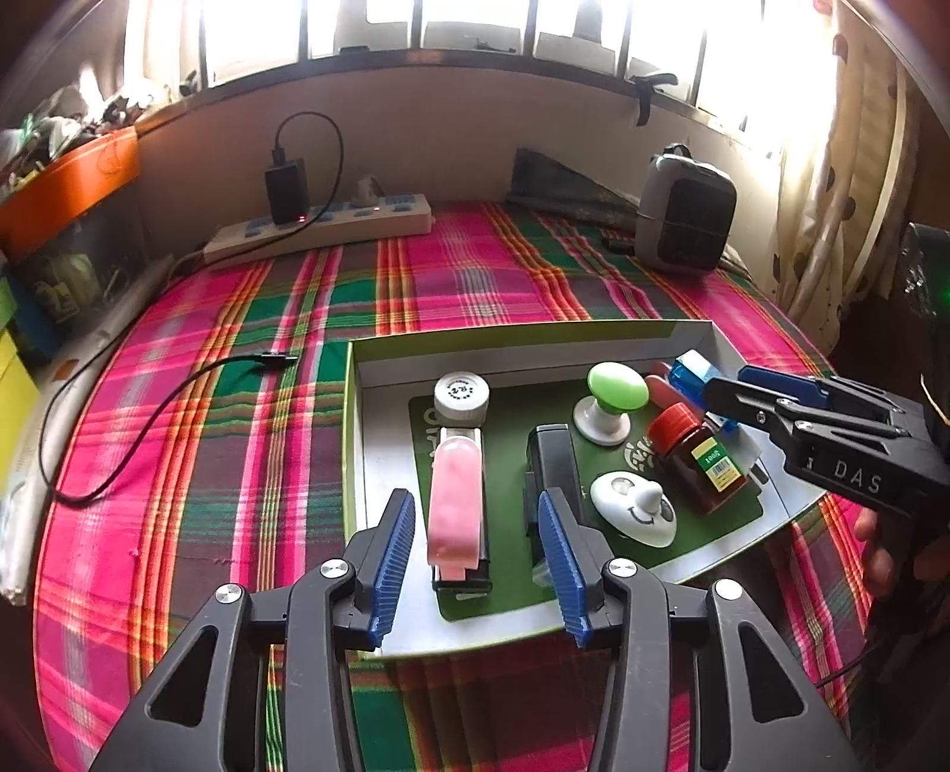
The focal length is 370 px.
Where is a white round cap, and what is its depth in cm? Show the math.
Pixel: (460, 392)
Edge pixels: (434, 394), (487, 402)
Size in pixels = √((487 - 434)² + (402 - 394)²) = 54 px
Physical size ≈ 2.6 cm
Distance from the camera = focal length × physical size / size in pixels = 370 × 2.6 / 54 = 17.8 cm
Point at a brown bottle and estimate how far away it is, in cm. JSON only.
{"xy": [687, 449], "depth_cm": 15.5}
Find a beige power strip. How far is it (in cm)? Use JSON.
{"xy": [397, 215], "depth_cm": 33.3}
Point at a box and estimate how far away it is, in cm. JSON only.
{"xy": [535, 368], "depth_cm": 21.3}
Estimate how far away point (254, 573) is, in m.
0.128
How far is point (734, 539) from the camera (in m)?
0.149
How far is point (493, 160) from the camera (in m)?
0.397
